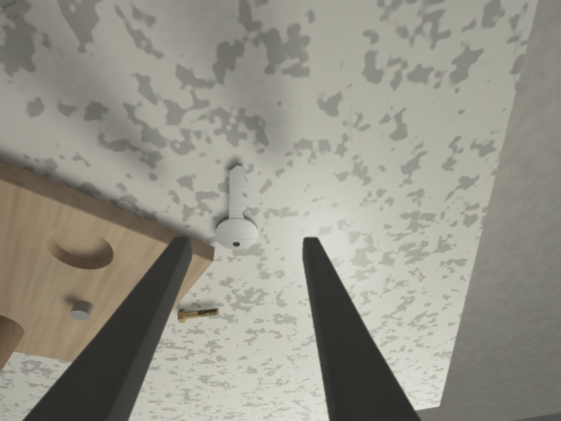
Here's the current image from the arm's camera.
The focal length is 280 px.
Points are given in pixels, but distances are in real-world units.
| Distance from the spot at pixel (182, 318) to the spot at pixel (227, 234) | 77mm |
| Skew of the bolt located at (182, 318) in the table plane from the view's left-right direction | 5 deg |
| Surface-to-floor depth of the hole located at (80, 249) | 7mm |
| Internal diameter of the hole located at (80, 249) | 30mm |
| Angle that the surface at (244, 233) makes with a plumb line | 90 deg |
